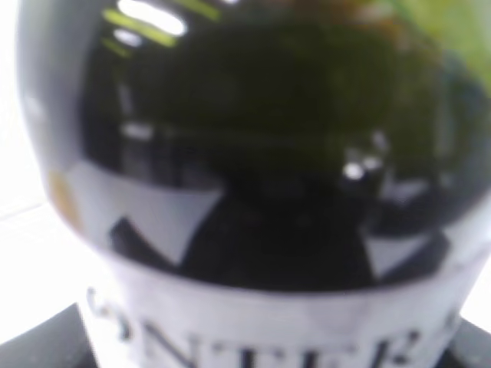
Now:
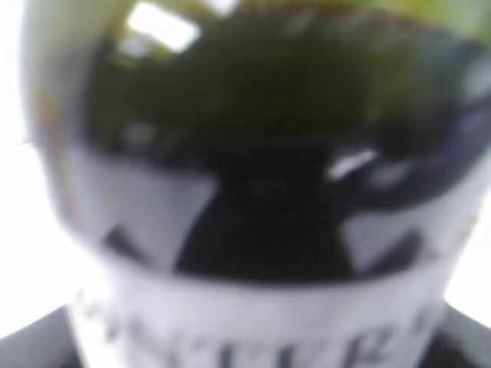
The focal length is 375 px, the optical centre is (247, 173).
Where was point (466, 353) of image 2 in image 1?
on the gripper
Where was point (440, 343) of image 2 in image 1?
on the gripper
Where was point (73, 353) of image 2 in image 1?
on the gripper
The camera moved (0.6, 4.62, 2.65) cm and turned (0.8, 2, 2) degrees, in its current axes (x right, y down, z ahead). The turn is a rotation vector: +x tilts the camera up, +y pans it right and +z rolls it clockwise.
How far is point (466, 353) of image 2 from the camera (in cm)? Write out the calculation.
Same point in image 1: it moves with the camera, so can't triangulate
Depth by eye ≈ 6.5 cm
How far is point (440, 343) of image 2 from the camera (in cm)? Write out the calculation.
Same point in image 1: it moves with the camera, so can't triangulate
Depth by eye ≈ 6.8 cm
